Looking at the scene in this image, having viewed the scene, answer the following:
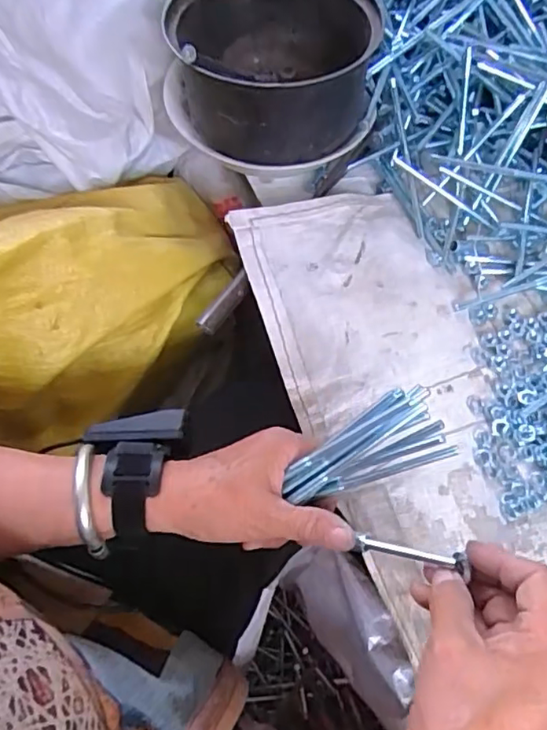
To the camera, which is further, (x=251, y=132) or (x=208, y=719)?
(x=251, y=132)

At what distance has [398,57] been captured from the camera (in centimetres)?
49.3

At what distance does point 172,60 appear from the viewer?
50.4cm

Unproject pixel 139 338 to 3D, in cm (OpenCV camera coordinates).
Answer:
(-11.4, -2.3, 50.6)

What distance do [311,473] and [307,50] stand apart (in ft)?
1.259

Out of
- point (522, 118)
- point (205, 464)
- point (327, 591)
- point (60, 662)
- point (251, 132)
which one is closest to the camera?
point (60, 662)

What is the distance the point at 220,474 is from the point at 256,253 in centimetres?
19.5

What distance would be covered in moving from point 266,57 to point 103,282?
25.9 cm

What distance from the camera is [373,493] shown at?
16.76 inches

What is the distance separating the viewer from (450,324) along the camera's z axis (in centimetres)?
47.3

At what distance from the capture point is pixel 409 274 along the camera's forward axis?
0.484 meters

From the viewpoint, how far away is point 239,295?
492 mm

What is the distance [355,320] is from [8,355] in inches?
10.68

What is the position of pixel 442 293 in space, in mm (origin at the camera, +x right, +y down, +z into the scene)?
(144, -61, 481)

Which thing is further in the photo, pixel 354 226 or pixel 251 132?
pixel 354 226

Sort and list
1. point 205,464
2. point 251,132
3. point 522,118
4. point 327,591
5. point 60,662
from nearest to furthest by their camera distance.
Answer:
point 60,662 → point 205,464 → point 251,132 → point 522,118 → point 327,591

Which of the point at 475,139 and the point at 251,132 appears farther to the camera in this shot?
the point at 475,139

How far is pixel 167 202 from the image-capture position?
545 mm

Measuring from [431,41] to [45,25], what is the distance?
1.094 feet

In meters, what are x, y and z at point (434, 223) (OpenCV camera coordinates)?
(0.148, -0.131, 0.520)

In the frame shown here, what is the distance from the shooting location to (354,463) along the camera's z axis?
0.365m

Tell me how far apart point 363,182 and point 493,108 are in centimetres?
13.8

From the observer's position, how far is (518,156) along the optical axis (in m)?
0.525
